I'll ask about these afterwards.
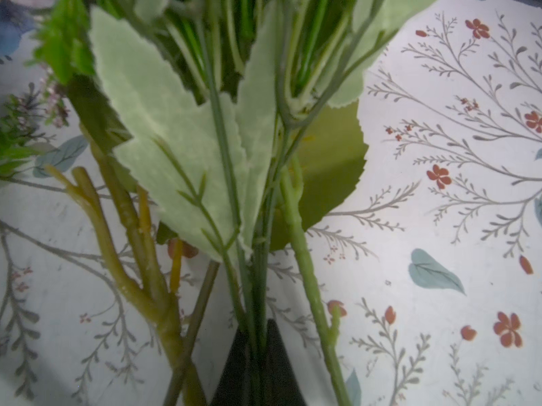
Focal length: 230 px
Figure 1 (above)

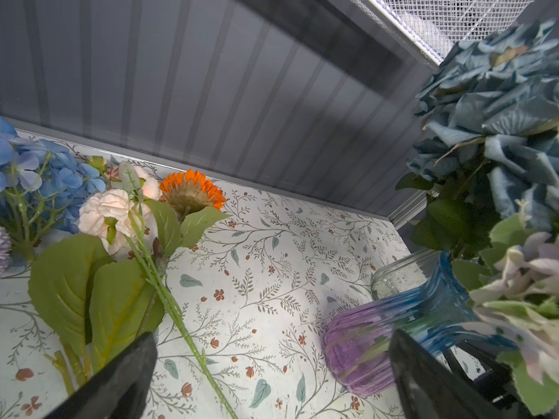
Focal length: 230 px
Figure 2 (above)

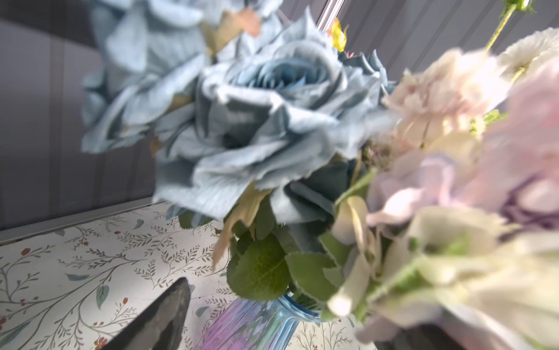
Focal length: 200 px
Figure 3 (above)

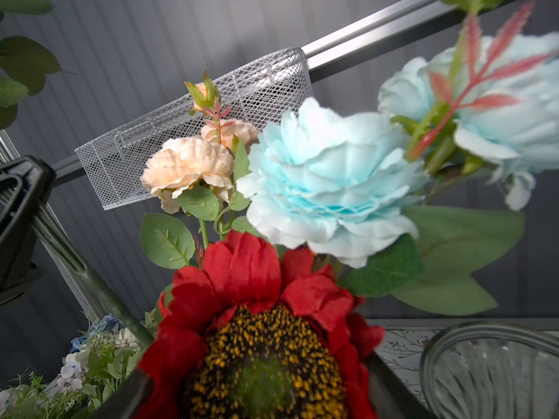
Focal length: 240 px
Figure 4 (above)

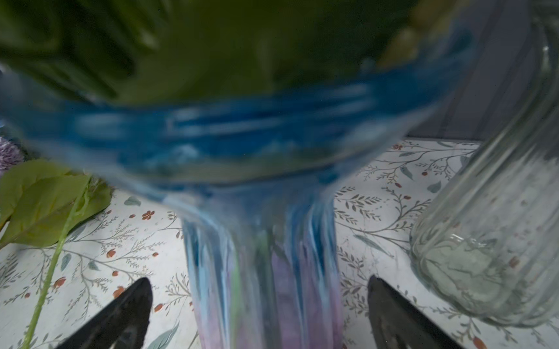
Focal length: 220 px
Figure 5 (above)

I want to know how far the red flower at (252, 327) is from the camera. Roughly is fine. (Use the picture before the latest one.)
85 mm

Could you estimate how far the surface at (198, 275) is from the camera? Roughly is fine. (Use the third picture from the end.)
375 mm

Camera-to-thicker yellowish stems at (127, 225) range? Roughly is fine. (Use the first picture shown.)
104 mm

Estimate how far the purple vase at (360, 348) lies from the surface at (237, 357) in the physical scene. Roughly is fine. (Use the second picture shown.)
162 mm

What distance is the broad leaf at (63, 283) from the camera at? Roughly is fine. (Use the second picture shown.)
211 mm

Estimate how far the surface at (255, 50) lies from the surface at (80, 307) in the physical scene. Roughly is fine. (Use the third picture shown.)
391 mm

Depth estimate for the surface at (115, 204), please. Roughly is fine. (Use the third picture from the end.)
427 mm

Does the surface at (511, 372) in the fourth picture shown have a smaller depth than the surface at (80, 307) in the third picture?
yes

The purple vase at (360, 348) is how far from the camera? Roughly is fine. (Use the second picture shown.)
313 mm

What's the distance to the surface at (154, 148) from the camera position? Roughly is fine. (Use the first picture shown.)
59 mm

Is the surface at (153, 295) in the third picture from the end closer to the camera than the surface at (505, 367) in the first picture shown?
no

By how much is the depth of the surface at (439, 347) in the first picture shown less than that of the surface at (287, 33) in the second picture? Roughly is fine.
256 mm

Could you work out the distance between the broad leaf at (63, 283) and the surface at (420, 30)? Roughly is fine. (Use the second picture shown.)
499 mm

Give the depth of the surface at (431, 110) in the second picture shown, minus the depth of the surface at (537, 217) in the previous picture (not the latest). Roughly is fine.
-156 mm

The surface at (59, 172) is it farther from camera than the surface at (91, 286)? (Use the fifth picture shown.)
yes

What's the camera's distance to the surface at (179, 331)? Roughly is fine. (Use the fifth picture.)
199 mm

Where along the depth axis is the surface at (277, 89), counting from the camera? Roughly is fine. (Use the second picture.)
434 mm

